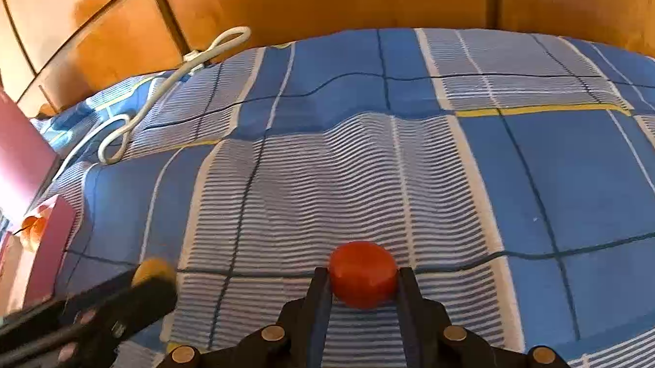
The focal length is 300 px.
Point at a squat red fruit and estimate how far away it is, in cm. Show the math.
Location: (364, 274)
Opposite edges: (329, 275), (398, 275)
Size in the image = 398 - 329 = 69 px
Real size ~ 2.7 cm
Distance from the camera = focal length * real size / size in the image = 300 * 2.7 / 69 = 11.7 cm
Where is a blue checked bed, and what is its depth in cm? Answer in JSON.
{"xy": [588, 167], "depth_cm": 14.4}
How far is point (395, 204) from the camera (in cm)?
15.1
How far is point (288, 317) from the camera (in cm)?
8.7
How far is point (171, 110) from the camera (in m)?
0.26
